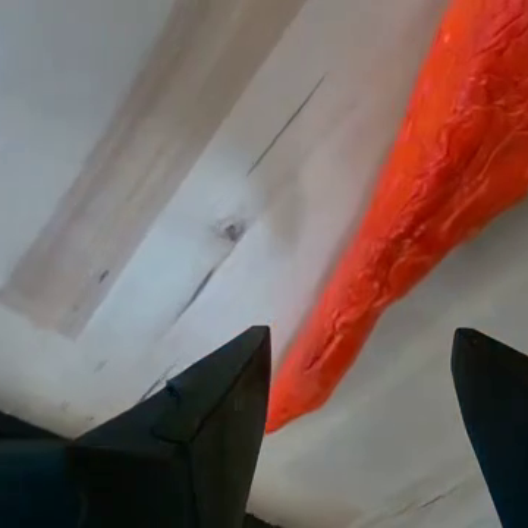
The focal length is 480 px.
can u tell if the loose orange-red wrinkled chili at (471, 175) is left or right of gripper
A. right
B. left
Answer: A
